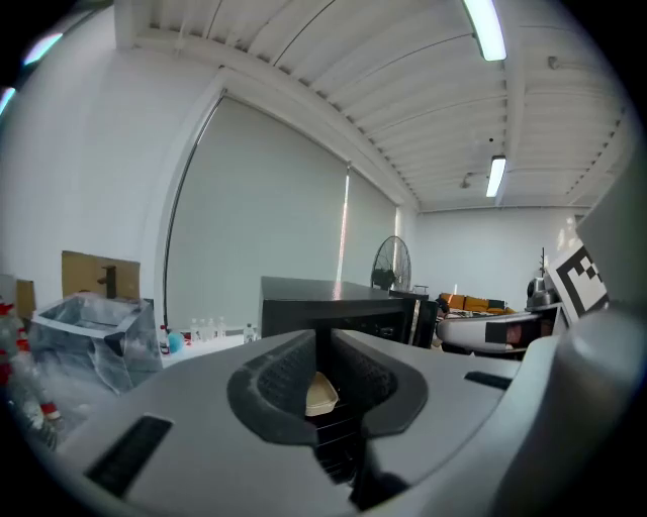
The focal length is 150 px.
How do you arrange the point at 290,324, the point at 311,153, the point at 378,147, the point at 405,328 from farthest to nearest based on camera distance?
the point at 378,147 > the point at 311,153 > the point at 405,328 > the point at 290,324

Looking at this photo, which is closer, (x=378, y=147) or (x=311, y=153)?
(x=311, y=153)

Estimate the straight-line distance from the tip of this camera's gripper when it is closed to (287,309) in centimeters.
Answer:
16.6

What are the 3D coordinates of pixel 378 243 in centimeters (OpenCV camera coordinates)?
(103.4, -23.1, 284.5)

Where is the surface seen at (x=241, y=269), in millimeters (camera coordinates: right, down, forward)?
(-736, 117, 1250)

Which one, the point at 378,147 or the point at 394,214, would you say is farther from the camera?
the point at 394,214

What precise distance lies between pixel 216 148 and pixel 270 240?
1.00m

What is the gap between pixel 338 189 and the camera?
2.08 meters

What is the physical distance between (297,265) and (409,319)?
1.39m

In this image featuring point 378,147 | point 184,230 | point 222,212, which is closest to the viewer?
point 184,230

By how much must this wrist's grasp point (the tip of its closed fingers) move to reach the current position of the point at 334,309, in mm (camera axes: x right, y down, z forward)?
(10, 51, 176)

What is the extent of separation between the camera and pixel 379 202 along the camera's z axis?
2878 millimetres

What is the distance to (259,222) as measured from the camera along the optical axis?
1357 millimetres

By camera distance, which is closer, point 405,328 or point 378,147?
point 405,328

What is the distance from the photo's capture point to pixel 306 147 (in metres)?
1.70

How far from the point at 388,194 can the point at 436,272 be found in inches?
98.01

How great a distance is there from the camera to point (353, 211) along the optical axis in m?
2.32

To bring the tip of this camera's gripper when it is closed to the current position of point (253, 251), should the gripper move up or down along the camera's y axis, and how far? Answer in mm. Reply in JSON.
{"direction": "up", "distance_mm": 89}

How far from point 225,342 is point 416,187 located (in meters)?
4.38

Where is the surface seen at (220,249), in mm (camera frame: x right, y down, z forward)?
(-866, -50, 1138)

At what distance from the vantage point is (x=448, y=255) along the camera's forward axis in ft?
11.36

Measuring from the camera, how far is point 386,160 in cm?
248.9

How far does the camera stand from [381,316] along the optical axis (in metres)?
0.42

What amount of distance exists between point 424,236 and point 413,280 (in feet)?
4.12

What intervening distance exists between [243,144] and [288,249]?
1.16 metres

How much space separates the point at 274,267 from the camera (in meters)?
1.47

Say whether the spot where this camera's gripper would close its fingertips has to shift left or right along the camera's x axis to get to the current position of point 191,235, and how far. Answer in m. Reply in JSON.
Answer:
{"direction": "left", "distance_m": 1.053}
